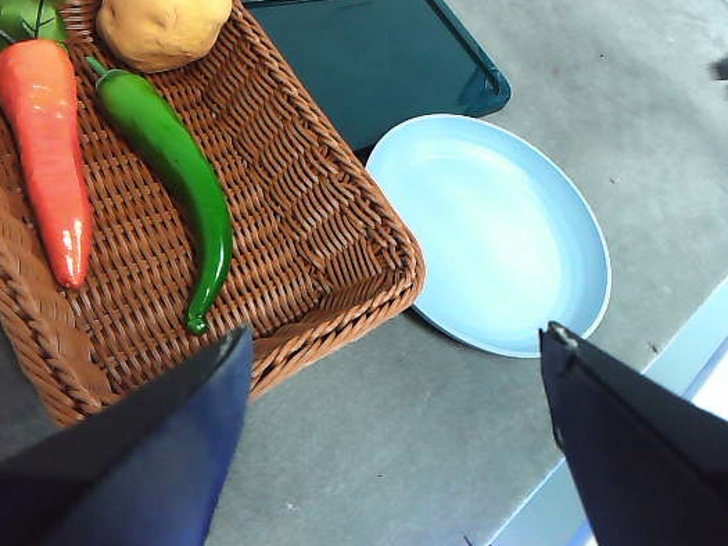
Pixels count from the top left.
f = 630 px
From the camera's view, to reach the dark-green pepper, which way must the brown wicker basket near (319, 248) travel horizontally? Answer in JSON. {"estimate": "left"}
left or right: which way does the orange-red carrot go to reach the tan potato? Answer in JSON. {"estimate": "right"}
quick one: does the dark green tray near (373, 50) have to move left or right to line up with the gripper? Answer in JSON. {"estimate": "right"}
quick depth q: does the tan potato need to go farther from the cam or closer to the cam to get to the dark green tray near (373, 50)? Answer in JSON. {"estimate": "farther"}
